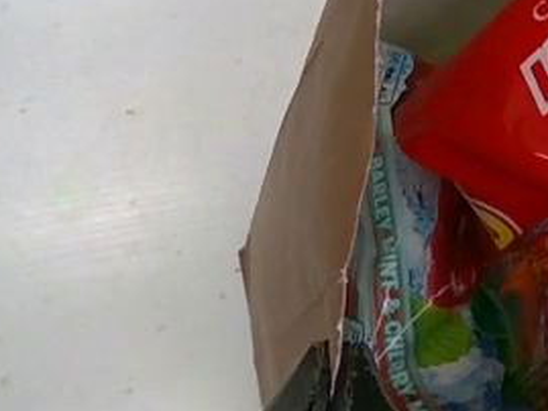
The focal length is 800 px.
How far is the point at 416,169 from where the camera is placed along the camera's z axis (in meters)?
0.191

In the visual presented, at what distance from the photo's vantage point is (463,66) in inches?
6.95

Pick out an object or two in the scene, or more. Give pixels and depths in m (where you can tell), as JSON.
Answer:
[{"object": "teal packet", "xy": [424, 328], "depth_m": 0.193}, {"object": "paper wall", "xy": [322, 157]}]

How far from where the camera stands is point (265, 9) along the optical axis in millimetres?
438

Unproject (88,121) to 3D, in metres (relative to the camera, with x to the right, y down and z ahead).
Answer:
(-0.098, -0.045, 0.446)

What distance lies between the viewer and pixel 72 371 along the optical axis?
0.433 meters

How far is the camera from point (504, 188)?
171 millimetres

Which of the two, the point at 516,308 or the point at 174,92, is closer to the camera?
the point at 516,308

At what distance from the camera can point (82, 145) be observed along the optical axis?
1.460 feet

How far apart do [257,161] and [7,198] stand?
0.446 ft

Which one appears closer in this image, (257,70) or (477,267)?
(477,267)

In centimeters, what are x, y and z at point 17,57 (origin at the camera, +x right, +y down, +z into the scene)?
(-13.7, -8.0, 45.6)

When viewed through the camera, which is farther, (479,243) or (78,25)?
(78,25)

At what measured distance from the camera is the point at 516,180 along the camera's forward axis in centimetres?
16.8

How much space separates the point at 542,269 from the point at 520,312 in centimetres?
1.4

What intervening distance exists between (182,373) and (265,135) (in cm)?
13.3

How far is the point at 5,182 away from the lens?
449 millimetres

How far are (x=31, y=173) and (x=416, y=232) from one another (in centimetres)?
30.4
